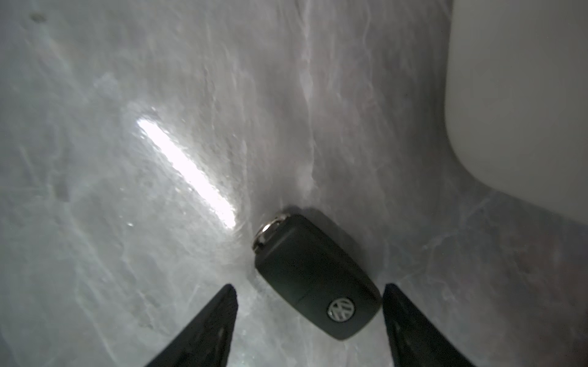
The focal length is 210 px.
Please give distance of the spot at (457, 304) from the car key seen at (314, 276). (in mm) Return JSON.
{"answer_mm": 95}
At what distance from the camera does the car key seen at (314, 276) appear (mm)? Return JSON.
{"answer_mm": 94}
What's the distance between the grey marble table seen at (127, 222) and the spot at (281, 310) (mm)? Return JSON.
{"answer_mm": 89}
